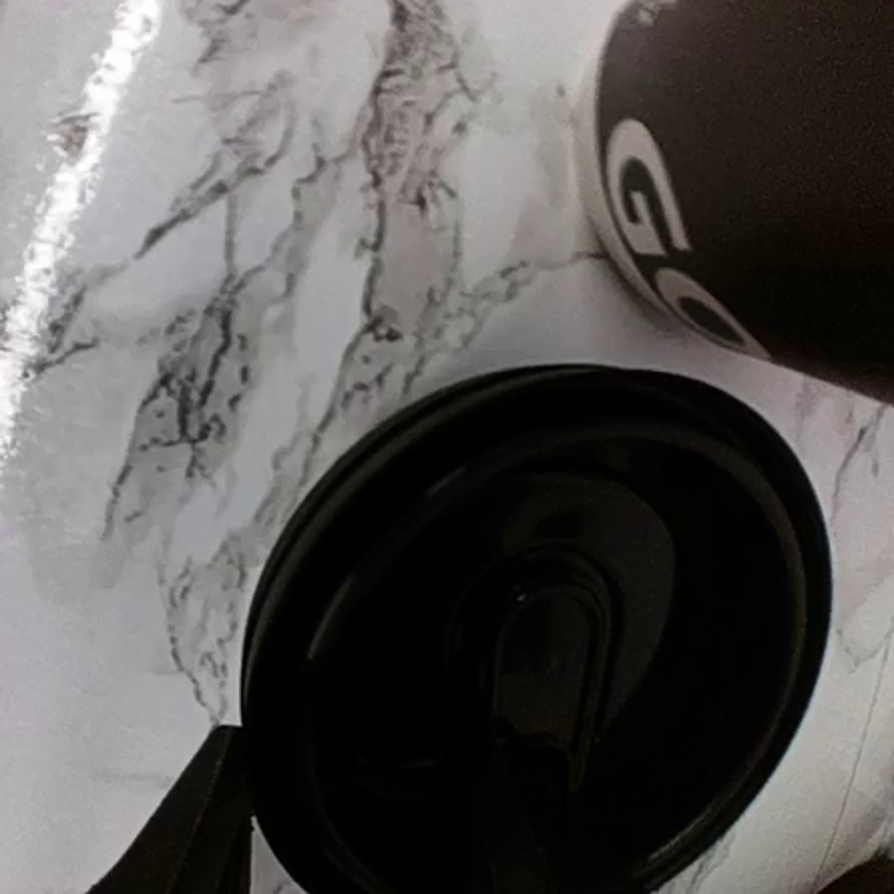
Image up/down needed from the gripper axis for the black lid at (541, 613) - up
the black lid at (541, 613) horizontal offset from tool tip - right: 1.1 inches
